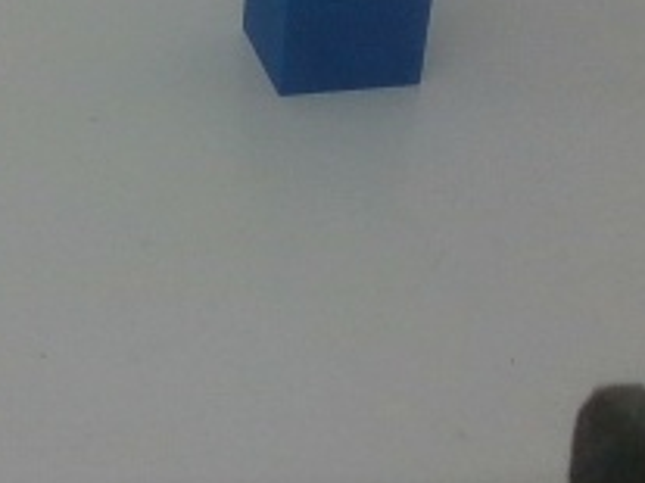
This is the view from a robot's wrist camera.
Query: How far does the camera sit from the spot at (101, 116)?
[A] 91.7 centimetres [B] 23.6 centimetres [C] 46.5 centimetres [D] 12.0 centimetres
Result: [C] 46.5 centimetres
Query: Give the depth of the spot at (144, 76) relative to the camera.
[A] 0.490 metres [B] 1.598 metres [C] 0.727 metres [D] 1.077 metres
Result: [A] 0.490 metres
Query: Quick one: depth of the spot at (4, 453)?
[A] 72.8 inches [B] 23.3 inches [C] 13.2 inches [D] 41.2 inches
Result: [C] 13.2 inches
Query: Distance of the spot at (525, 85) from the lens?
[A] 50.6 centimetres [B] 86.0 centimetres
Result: [A] 50.6 centimetres
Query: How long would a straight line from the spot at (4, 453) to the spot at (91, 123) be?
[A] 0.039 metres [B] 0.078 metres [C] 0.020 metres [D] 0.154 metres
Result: [D] 0.154 metres
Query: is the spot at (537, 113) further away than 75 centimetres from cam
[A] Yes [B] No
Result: [B] No
